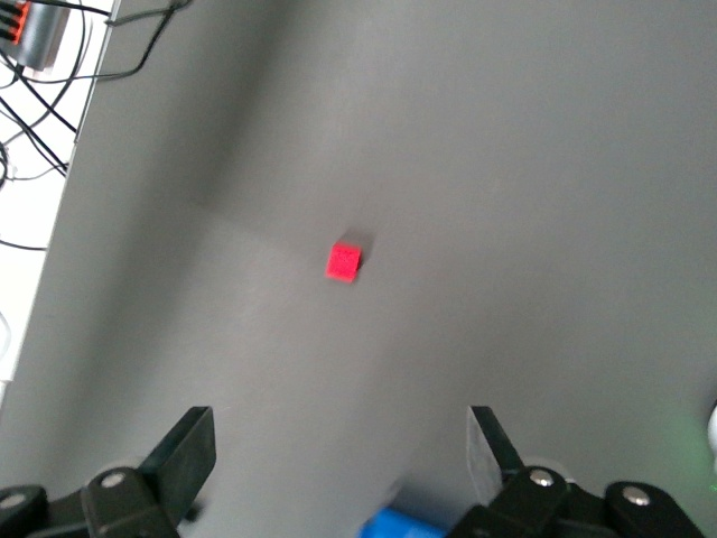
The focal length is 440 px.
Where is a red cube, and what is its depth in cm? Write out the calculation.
Pixel: (344, 258)
Opposite edges: (339, 279), (348, 244)
Size in pixels = √((348 - 339)² + (279 - 244)²) = 36 px
Physical size ≈ 4.5 cm
Distance from the camera = focal length · physical size / size in pixels = 440 · 4.5 / 36 = 55.0 cm
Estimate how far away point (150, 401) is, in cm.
66.1
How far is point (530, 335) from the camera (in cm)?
59.3
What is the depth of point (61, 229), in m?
0.59
